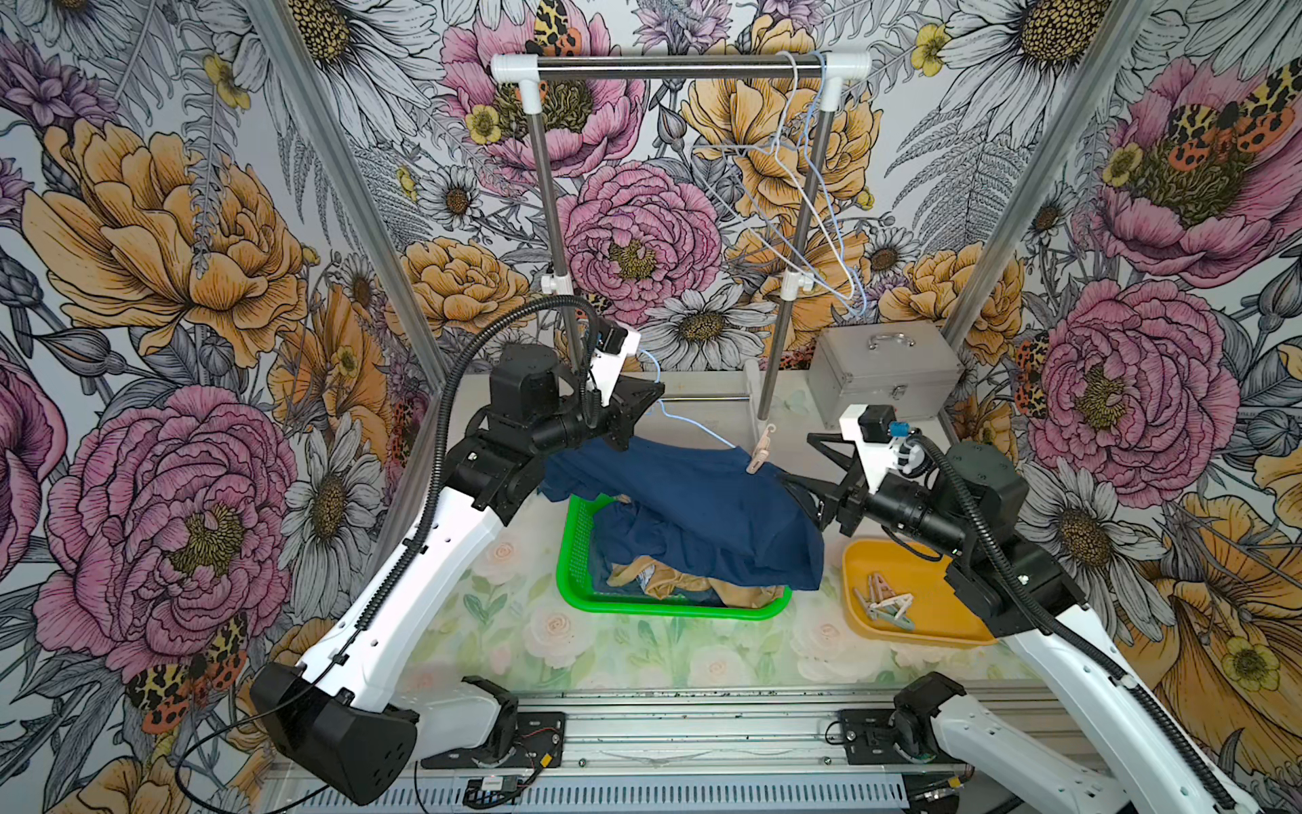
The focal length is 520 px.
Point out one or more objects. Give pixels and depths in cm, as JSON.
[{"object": "pink clothespin on blue shirt", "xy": [881, 588], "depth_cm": 88.7}, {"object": "tan t-shirt", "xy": [658, 583], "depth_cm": 80.4}]
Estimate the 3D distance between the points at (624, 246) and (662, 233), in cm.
8.0
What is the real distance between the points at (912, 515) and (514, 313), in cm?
43.7
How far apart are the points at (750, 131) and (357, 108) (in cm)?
63.9
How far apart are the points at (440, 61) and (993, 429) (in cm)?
119.3
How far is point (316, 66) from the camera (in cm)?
78.3
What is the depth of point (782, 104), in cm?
83.3
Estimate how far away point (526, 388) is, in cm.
49.4
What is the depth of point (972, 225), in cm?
99.5
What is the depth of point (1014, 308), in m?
0.987
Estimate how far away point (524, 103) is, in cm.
62.2
